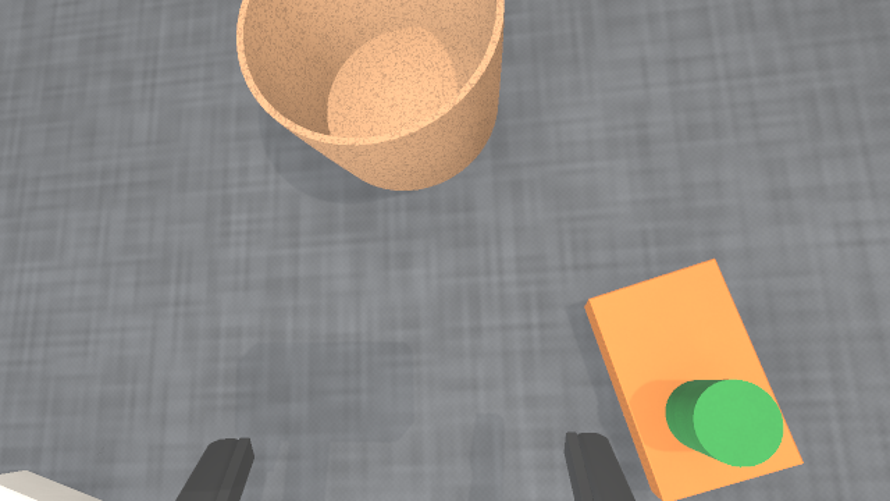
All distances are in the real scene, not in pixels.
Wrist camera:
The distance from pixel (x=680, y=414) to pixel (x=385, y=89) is 17.1 cm.
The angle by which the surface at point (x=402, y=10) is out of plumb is 6°.
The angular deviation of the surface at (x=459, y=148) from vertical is 6°.
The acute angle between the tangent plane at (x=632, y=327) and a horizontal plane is 0°.
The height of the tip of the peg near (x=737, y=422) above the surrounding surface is 3.7 cm.
